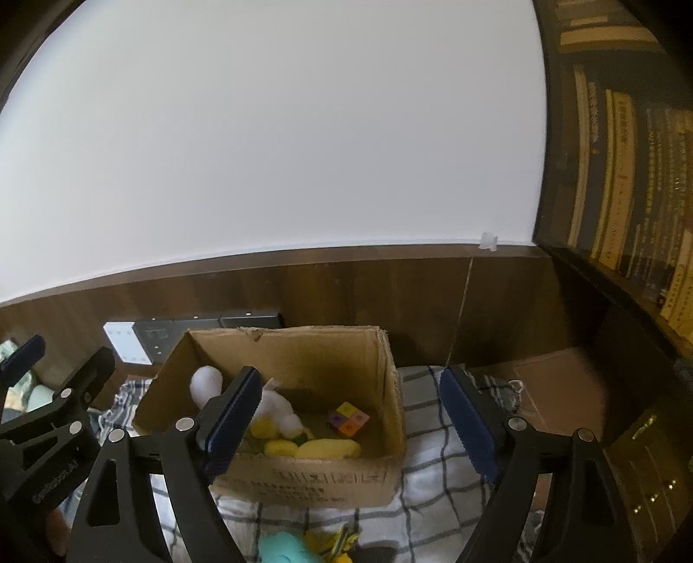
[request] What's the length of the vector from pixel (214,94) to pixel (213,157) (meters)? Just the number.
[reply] 0.084
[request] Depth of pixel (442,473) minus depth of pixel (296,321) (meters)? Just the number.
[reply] -0.087
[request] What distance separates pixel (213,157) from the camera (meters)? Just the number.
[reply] 0.260
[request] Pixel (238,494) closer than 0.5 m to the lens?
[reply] yes
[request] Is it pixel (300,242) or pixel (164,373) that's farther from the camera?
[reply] pixel (300,242)
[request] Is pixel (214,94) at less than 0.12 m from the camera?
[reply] no
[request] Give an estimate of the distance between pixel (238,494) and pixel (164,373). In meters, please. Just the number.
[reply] 0.150
